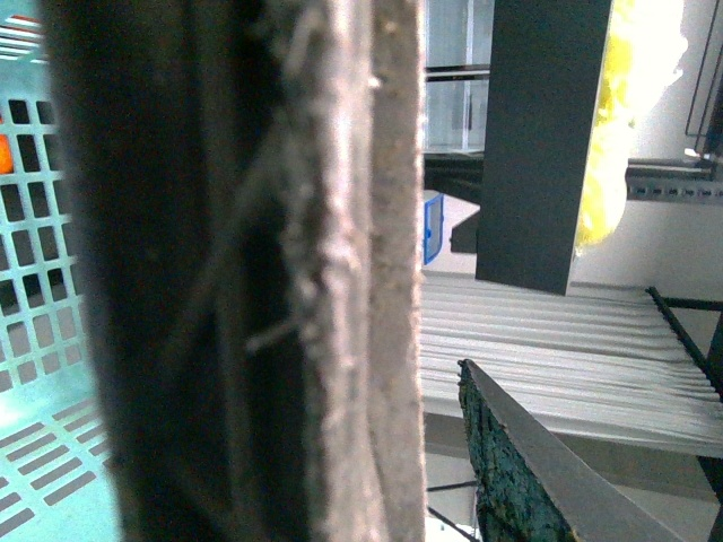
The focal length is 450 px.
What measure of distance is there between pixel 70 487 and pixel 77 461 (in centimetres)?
1.5

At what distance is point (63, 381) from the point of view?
0.30 metres

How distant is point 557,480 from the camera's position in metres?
0.07

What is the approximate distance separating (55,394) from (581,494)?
331mm

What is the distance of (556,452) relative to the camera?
0.07 meters

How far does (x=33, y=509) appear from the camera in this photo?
0.25m

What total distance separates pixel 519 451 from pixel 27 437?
1.070 ft

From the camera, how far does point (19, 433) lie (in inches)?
11.53

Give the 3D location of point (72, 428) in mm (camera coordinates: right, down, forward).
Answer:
(-187, 98, 290)

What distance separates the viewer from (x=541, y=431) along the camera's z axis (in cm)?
7.6

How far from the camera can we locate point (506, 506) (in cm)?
7.8

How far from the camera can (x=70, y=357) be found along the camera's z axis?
0.30 metres

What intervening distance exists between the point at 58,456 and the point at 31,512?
3.3 centimetres

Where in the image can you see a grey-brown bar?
[339, 281]

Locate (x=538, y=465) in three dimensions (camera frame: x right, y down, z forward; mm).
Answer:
(28, 29, 70)
